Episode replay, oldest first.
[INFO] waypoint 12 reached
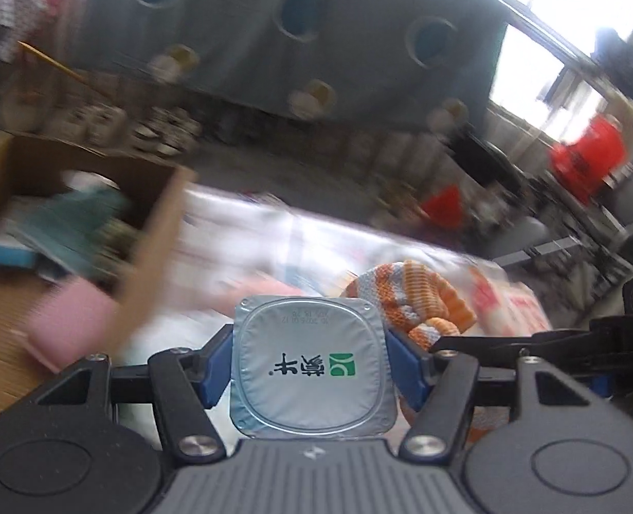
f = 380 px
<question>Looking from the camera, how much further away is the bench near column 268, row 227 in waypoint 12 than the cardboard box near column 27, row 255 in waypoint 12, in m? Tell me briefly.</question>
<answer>Approximately 0.217 m.</answer>
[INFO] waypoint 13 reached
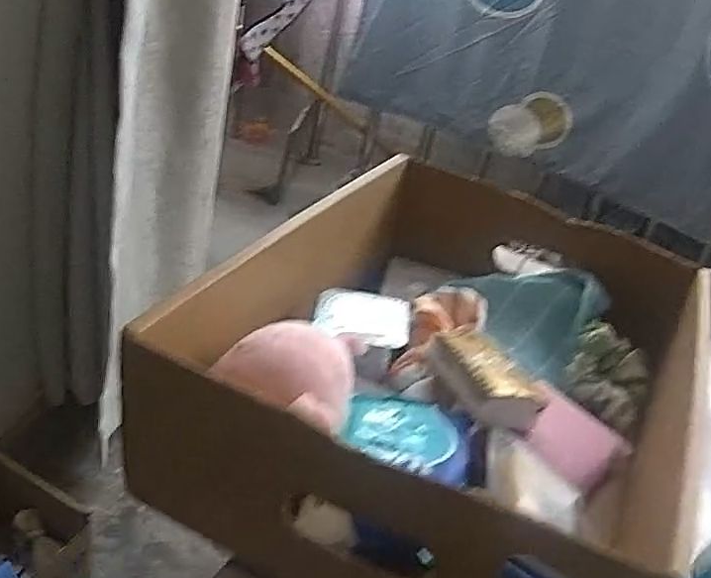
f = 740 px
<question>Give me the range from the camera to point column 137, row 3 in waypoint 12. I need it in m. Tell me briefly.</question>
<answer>Roughly 1.113 m.</answer>
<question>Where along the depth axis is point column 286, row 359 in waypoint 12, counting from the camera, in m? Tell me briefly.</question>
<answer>That's 0.119 m.</answer>
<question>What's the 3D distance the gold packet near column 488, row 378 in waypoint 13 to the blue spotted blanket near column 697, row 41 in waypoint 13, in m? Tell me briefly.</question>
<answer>Roughly 1.325 m.</answer>
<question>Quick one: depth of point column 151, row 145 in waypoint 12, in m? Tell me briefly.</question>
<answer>Maybe 1.321 m.</answer>
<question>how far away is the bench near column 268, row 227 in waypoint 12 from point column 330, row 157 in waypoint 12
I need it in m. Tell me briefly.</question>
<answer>Somewhere around 1.182 m.</answer>
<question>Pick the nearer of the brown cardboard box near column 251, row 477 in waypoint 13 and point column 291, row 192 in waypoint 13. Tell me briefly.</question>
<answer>Looks like the brown cardboard box near column 251, row 477 in waypoint 13.</answer>
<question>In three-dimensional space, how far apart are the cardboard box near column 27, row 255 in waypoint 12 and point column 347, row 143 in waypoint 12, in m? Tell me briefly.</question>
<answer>About 1.457 m.</answer>
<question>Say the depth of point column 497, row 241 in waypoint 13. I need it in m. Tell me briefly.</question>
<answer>Around 0.647 m.</answer>
